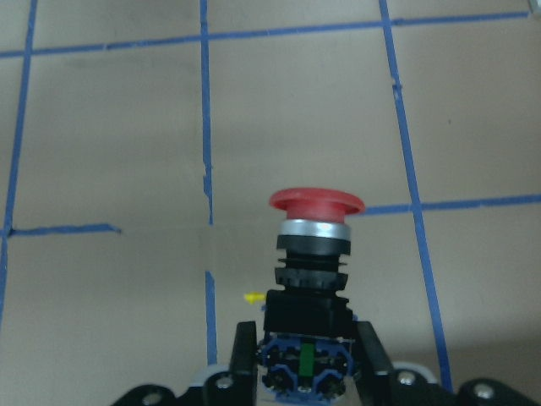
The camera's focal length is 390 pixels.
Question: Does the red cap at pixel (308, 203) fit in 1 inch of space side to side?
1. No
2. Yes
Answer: 2

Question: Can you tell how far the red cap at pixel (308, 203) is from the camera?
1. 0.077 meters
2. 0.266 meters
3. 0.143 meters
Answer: 3

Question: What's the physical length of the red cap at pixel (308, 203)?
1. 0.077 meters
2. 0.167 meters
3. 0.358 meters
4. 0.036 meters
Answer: 4

